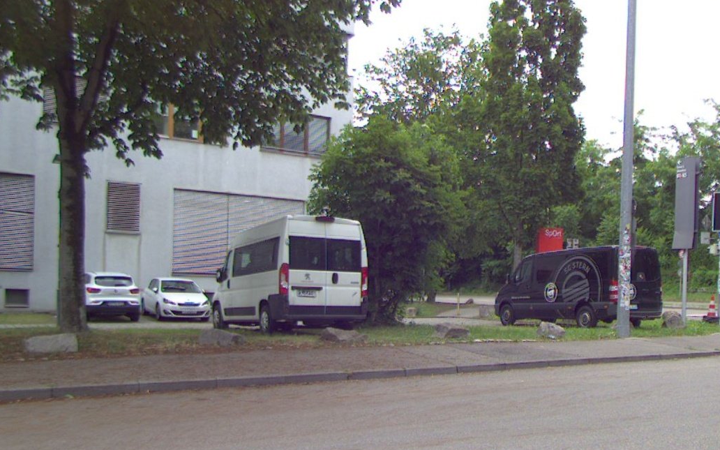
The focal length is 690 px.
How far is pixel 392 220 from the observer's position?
698 inches

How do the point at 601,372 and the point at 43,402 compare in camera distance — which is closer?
the point at 43,402

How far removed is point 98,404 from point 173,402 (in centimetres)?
84

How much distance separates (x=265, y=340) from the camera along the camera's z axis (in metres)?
12.7

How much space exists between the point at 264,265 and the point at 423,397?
22.6 ft

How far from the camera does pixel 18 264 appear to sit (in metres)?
26.4

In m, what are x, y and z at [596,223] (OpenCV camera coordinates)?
(18.96, -0.12, 53.92)

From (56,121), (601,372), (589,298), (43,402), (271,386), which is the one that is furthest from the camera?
(589,298)

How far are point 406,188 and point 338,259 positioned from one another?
3.50 m

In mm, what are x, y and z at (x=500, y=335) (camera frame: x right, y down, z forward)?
(3120, 2354, 14865)

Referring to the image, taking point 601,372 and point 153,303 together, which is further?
point 153,303

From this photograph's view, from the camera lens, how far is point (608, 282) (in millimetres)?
18228

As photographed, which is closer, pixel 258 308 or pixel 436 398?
pixel 436 398

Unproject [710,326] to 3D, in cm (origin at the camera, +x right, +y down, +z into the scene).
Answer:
(981, 272, 1838)

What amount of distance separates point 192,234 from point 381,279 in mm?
13555

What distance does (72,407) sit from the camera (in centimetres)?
775

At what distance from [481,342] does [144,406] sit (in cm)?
758

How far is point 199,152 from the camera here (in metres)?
29.8

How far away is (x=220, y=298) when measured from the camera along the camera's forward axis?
17245mm

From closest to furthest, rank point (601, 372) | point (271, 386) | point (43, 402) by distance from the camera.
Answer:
point (43, 402), point (271, 386), point (601, 372)

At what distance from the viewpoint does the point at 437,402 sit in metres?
8.02

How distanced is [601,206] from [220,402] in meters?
55.5

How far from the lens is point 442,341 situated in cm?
1364
